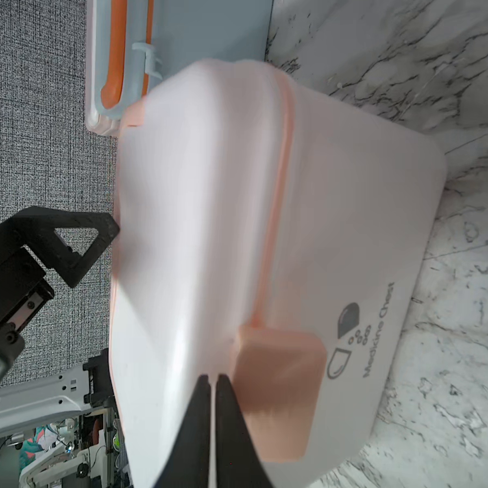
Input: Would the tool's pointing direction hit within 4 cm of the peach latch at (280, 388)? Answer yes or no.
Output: Yes
